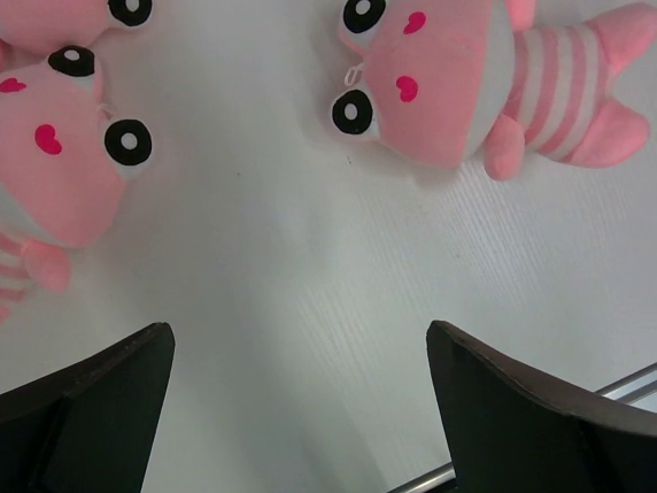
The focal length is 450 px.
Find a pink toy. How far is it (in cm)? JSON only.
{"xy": [462, 77], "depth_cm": 26.2}
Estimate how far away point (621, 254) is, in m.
0.37
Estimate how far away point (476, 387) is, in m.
0.11
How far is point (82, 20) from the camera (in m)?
0.28
